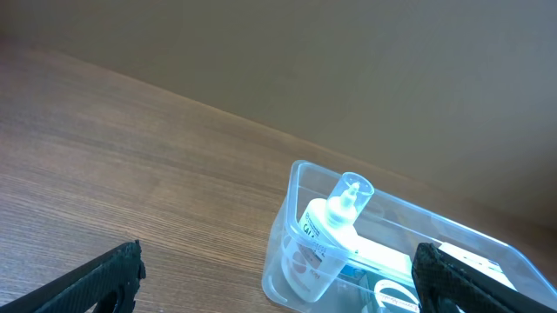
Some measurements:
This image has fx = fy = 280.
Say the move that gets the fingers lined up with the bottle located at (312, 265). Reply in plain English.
Adjust 0.028 m right and 0.113 m down.
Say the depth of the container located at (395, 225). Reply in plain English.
0.365 m.
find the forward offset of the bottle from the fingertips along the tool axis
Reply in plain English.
I'd say 0.101 m.
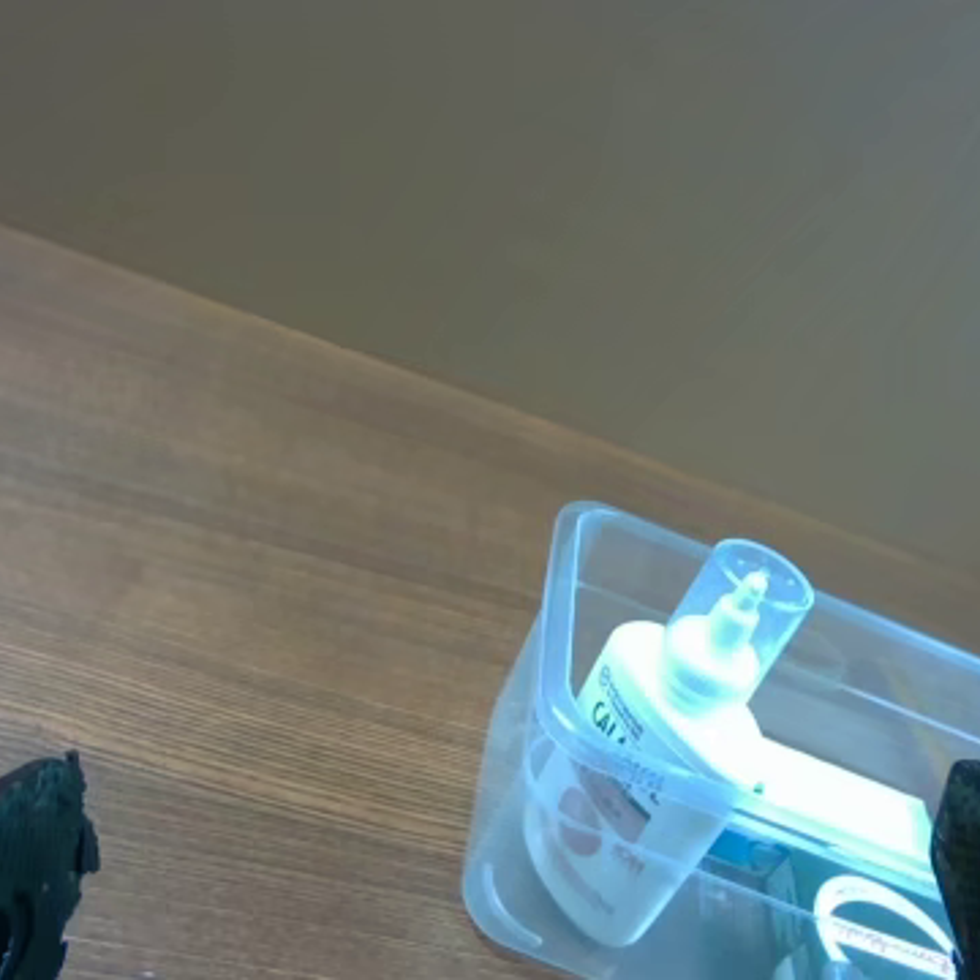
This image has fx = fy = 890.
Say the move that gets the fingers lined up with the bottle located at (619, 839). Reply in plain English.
Adjust 0.028 m right and 0.116 m down.
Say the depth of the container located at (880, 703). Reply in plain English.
0.364 m.
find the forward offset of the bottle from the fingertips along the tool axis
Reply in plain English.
I'd say 0.101 m.
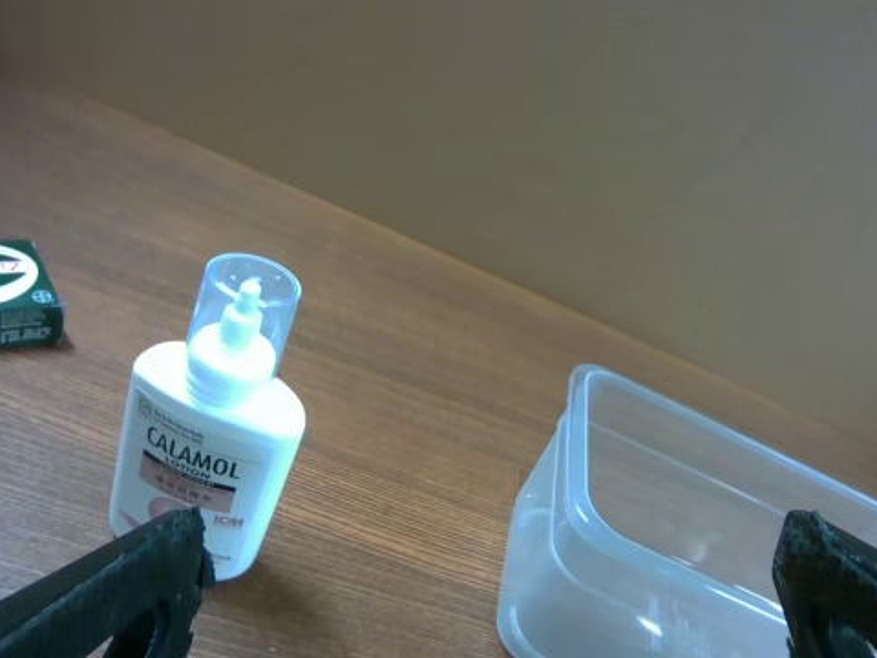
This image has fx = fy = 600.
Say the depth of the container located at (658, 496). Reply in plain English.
0.366 m.
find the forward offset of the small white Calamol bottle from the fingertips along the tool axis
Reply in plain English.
I'd say 0.090 m.
